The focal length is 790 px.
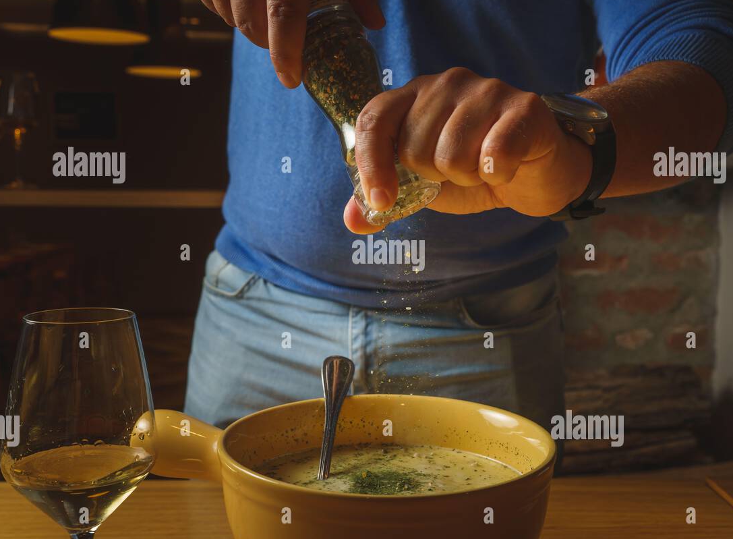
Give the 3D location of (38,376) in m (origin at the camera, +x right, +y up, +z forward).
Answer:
(-0.22, -0.07, 0.53)

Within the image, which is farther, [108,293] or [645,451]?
[108,293]

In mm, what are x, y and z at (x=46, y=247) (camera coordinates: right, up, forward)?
(-1562, 108, 3934)

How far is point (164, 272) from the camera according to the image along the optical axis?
5632mm

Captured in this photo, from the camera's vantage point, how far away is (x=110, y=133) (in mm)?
5677

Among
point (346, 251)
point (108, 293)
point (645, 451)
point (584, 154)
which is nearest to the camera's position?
point (584, 154)

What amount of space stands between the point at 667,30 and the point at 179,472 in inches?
26.1

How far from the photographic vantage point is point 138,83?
5.71 m

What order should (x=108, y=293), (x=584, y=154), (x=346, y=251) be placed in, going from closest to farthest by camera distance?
(x=584, y=154)
(x=346, y=251)
(x=108, y=293)

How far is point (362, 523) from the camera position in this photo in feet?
1.55

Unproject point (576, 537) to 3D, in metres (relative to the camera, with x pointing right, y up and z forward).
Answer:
(0.19, -0.24, 0.70)

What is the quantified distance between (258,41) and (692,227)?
2.01 metres

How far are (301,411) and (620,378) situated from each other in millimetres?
1753

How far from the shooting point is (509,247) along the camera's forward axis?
1.03 m

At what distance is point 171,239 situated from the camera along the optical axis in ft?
18.8

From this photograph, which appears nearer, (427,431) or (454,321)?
(427,431)

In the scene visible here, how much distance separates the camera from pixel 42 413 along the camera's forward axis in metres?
0.53

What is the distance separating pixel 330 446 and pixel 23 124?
3104 mm

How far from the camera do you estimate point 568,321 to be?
7.75 feet

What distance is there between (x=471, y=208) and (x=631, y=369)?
170 centimetres

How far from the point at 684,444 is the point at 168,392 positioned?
2.32 meters

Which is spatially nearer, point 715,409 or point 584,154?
point 584,154

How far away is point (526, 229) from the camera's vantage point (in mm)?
1016
